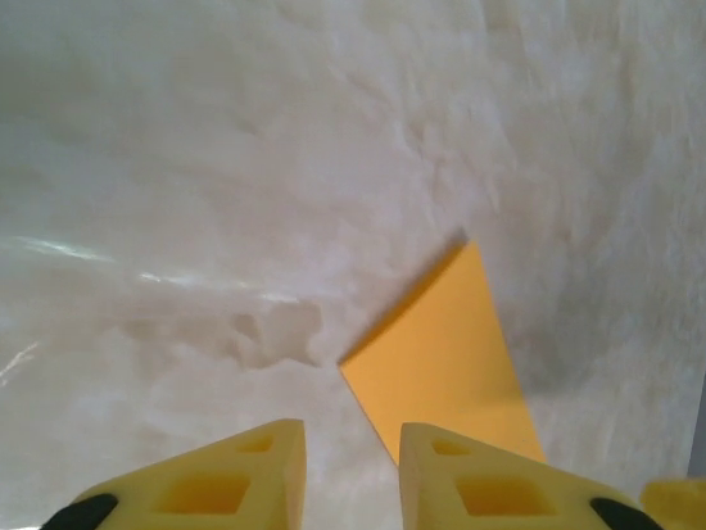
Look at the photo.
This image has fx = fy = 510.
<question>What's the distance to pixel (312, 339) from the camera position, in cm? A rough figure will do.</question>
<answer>roughly 20 centimeters</answer>
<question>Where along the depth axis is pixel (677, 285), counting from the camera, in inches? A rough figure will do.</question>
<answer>roughly 19 inches</answer>
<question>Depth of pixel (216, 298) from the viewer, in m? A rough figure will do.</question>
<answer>roughly 0.17 meters</answer>
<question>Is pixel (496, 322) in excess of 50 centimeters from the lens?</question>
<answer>no</answer>
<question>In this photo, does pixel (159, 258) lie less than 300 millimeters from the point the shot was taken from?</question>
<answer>yes</answer>
